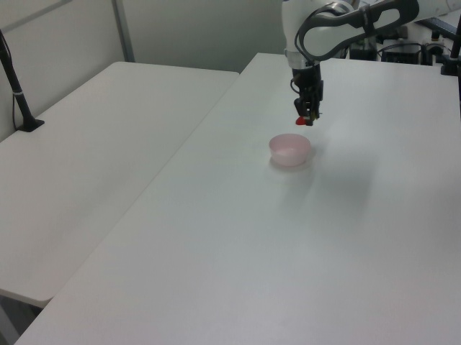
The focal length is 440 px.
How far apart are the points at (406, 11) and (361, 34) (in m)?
0.10
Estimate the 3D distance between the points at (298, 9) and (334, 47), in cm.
14.9
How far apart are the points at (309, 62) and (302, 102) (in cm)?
10.7
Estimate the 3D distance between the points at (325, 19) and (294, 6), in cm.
12.0
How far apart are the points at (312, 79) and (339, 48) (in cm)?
18.1
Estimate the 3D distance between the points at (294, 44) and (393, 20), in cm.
26.3
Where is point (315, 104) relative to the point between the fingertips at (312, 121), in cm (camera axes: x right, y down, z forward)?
0.4, -4.8, -1.3
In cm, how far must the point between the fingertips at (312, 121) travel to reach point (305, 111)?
8.5
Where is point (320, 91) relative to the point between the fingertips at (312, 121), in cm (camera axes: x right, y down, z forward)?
1.7, -8.4, -1.7
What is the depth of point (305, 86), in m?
1.16
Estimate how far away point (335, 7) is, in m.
1.01
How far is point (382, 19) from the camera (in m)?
0.91
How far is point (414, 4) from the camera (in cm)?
87.7
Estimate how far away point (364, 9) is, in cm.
91.9
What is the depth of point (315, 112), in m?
1.26
